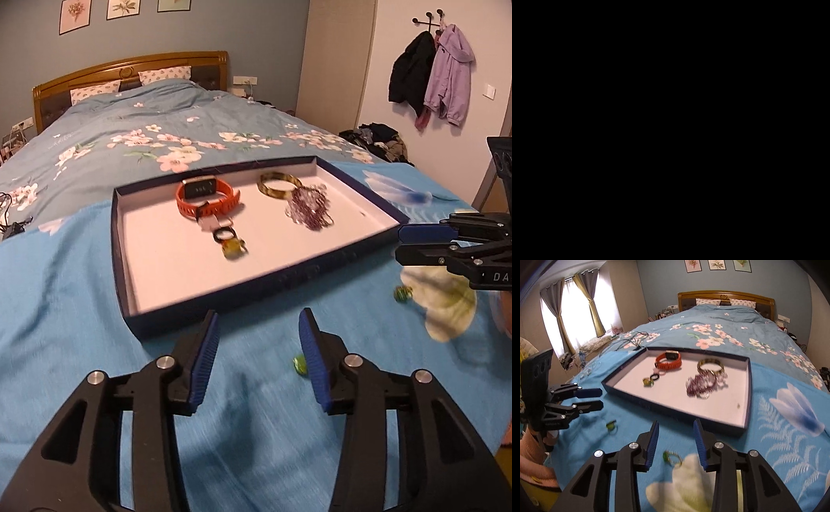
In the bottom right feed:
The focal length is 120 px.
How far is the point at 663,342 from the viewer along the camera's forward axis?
0.563 meters

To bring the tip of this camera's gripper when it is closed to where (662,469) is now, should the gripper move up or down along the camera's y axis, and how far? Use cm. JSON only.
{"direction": "down", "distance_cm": 5.8}

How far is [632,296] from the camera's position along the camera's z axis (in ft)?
6.081

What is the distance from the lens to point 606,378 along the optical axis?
0.822ft

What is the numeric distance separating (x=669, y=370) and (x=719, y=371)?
4.46 inches

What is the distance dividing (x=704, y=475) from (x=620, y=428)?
0.493 ft

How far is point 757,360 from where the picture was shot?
1.276 ft

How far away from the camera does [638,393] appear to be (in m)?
0.237

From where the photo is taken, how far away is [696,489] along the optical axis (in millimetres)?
103

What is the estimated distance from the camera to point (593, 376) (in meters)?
0.328

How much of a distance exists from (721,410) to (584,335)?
271.7 cm

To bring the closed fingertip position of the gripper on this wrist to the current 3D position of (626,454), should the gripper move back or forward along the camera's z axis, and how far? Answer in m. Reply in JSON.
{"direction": "back", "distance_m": 0.064}

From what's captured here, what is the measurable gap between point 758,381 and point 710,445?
0.207 m

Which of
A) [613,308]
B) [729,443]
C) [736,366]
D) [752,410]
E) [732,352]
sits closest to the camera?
[729,443]

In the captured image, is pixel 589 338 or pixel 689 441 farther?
pixel 589 338

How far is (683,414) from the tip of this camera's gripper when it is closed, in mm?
28

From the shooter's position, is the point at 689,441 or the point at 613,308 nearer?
the point at 689,441

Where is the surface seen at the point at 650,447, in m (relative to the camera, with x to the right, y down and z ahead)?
(-0.019, 0.039, 0.080)

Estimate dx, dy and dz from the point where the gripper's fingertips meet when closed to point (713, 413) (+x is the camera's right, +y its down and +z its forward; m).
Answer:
(0.057, -0.007, 0.047)

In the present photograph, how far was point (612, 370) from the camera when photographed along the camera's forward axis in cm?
33.5

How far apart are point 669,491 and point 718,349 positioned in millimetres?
501

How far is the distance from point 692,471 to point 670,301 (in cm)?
278.9

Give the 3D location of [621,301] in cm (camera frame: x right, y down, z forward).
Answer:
(-113.0, -190.3, 170.8)

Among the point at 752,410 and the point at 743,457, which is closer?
the point at 743,457

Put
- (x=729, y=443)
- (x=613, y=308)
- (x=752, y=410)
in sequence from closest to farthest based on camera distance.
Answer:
(x=729, y=443), (x=752, y=410), (x=613, y=308)

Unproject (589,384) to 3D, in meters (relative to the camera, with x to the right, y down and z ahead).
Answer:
(-0.274, -0.031, 0.307)

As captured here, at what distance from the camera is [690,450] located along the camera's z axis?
142mm
